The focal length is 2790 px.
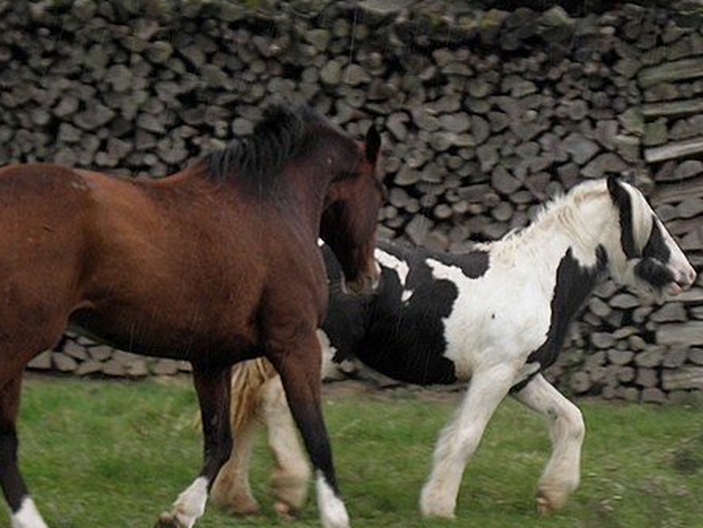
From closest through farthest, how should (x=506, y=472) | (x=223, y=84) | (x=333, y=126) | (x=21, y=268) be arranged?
(x=21, y=268) < (x=333, y=126) < (x=506, y=472) < (x=223, y=84)

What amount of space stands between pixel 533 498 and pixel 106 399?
188 inches

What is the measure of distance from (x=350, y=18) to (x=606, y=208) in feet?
19.3

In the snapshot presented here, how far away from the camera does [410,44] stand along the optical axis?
68.7 ft

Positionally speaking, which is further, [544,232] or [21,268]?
[544,232]

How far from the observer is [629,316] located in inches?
822

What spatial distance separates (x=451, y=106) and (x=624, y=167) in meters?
1.37

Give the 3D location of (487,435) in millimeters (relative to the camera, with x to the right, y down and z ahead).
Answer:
(871, 1098, 17816)

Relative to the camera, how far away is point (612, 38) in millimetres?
20926

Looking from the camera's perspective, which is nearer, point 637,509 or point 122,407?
point 637,509

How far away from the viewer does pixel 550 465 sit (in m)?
14.4

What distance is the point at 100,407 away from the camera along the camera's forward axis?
60.1 feet

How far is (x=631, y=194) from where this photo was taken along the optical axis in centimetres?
1518

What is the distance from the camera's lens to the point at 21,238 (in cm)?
1068

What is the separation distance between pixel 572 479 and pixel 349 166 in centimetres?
232

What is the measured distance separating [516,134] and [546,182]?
43 cm

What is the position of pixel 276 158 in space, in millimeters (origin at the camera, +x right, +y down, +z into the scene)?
(-339, -479, 12657)

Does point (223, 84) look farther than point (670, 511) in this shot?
Yes

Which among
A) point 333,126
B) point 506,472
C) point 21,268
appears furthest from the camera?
point 506,472

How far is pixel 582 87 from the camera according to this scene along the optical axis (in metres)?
20.9

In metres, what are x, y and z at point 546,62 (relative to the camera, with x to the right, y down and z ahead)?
(1.46, -1.51, 20.94)

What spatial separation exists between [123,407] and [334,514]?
21.4 ft

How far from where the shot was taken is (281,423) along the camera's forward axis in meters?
14.0
